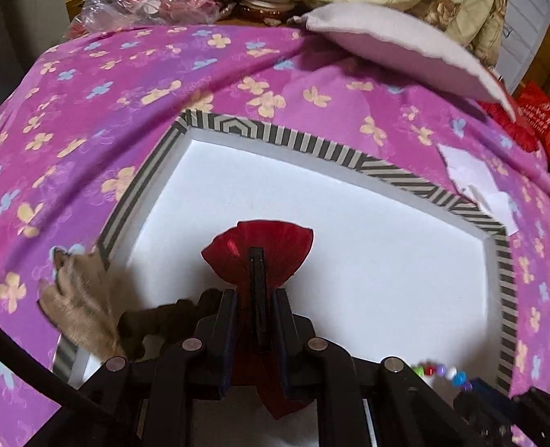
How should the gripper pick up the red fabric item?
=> Pinch a gathered part of the fabric gently and lift slowly so it doesn't snag or tear.
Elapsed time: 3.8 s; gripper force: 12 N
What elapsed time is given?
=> 3.8 s
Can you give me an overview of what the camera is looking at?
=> A white tray with a striped rim sits on a purple cloth patterned with flowers, with a few items inside it, including something made of red fabric. Dark gripper parts reach in from the bottom of the view. More things, including a pale cushion-like object, lie on the cloth behind the tray.
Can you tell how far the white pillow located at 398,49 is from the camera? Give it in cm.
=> 24.8 cm
